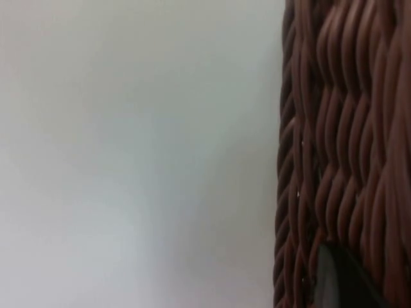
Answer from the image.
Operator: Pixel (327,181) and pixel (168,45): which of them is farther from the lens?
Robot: pixel (168,45)
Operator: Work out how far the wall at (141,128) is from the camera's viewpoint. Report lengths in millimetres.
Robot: 226 mm from the camera.
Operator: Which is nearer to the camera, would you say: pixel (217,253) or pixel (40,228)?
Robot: Pixel (40,228) is nearer.
